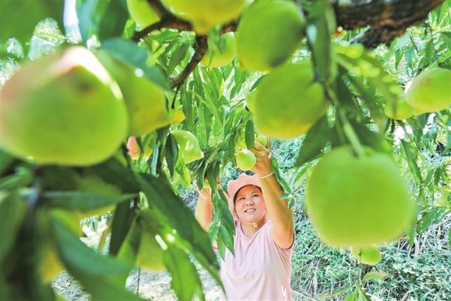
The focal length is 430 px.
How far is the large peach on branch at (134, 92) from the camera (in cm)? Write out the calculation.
Edges: (104, 49), (140, 135)
Physical span ≈ 6.7 cm
Span in pixels = √((140 − 104)² + (135 − 49)²) = 93 px
Distance from the camera = focal length × physical span ÷ span in pixels = 430 × 6.7 ÷ 93 = 31.0 cm
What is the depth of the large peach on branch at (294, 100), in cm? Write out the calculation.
Edges: (290, 63), (290, 138)
Physical span ≈ 5.6 cm
Span in pixels = 138 − 63 = 75 px
Distance from the camera = focal length × physical span ÷ span in pixels = 430 × 5.6 ÷ 75 = 32.1 cm
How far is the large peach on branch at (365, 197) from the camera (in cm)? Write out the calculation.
Edges: (304, 197), (411, 197)
Physical span ≈ 6.9 cm
Span in pixels = 411 − 304 = 107 px
Distance from the camera = focal length × physical span ÷ span in pixels = 430 × 6.9 ÷ 107 = 27.7 cm
